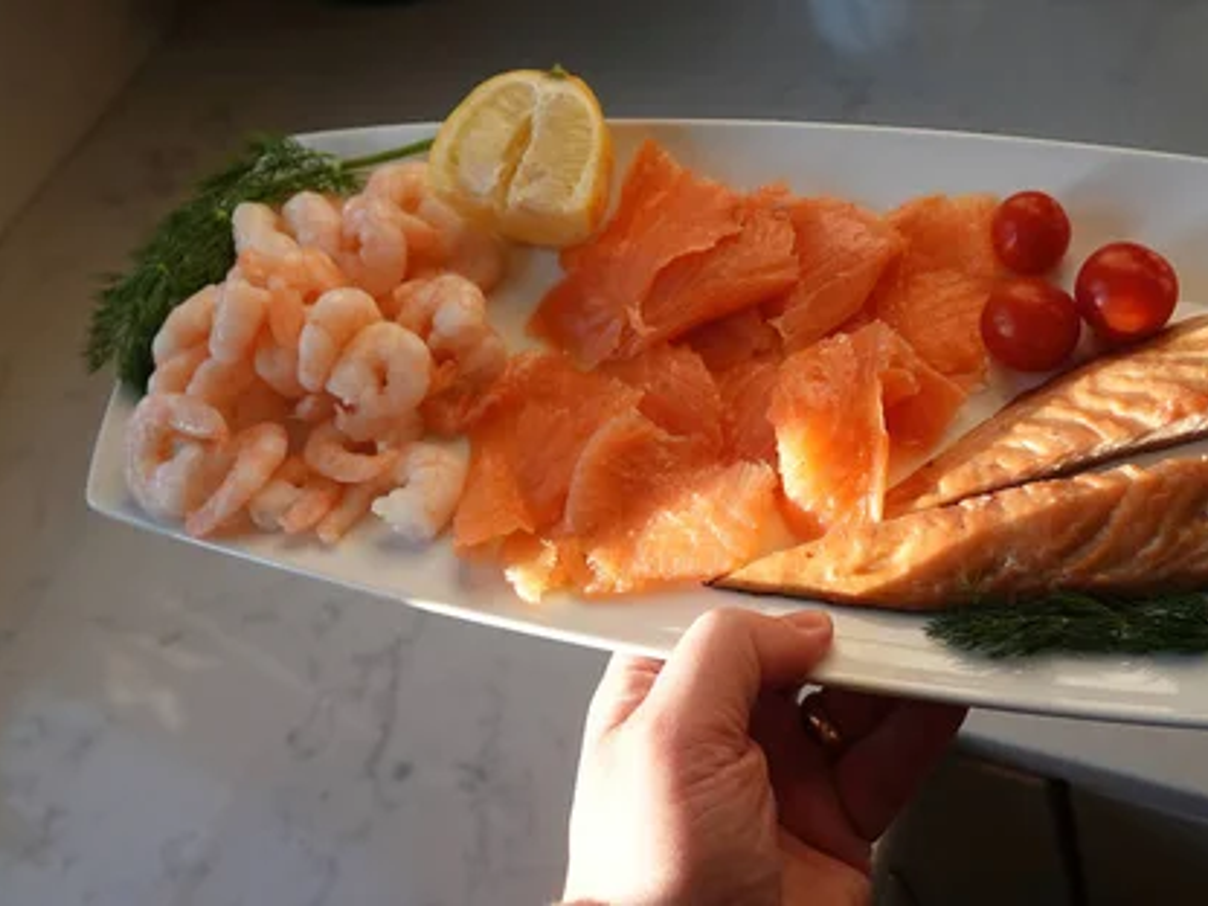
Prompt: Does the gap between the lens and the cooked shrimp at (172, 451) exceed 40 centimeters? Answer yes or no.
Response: yes

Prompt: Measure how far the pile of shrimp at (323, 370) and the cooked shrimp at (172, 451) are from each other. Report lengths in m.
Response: 0.048 meters

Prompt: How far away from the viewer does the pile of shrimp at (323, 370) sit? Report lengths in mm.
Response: 678 millimeters

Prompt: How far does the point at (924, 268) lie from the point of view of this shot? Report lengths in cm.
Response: 71.3 centimeters

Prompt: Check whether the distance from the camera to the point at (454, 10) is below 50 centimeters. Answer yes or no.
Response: no

